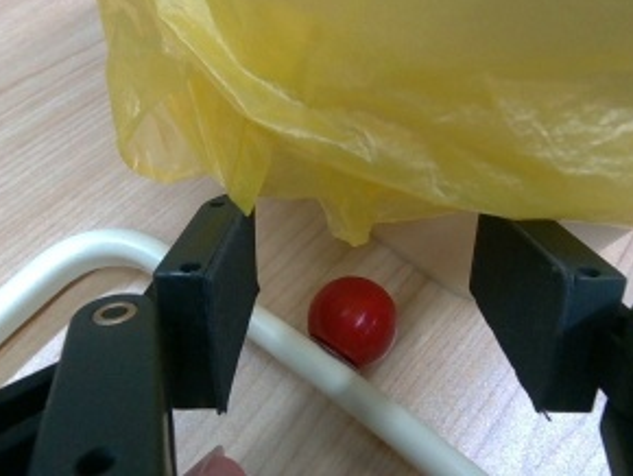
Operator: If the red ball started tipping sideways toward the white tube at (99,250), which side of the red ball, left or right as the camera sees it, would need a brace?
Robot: left
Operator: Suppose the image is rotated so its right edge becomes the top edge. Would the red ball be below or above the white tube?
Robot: above
